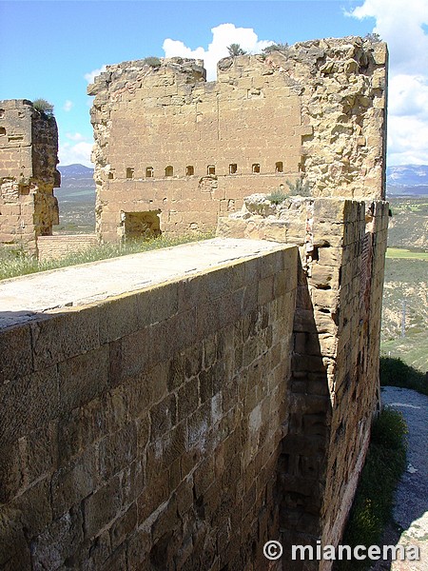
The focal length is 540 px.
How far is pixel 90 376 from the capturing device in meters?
2.29

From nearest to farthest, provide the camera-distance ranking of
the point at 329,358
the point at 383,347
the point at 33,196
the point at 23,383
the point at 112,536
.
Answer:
the point at 23,383
the point at 112,536
the point at 329,358
the point at 33,196
the point at 383,347

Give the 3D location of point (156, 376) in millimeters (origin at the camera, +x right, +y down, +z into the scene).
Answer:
(-298, 471, 2809)

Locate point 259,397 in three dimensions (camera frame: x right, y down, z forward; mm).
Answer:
(363, 898, 4355)

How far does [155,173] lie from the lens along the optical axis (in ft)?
35.0

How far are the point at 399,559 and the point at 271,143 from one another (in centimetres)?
679

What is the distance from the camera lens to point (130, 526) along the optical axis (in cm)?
269

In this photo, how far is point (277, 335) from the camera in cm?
470

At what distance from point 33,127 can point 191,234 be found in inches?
176

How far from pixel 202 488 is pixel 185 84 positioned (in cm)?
844

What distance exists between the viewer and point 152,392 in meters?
2.78

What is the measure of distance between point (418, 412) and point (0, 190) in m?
10.7

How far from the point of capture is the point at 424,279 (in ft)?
120

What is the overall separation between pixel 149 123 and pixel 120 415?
8879 mm

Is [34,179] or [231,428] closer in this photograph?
[231,428]

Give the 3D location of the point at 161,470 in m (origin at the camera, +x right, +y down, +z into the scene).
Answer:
(-0.28, 1.00, 2.92)

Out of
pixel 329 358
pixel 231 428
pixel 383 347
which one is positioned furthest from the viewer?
pixel 383 347

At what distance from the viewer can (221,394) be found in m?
3.61

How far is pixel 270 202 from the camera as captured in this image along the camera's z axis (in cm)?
568

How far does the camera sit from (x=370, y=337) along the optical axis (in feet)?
27.6

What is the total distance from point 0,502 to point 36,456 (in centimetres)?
21

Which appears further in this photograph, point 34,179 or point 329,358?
point 34,179
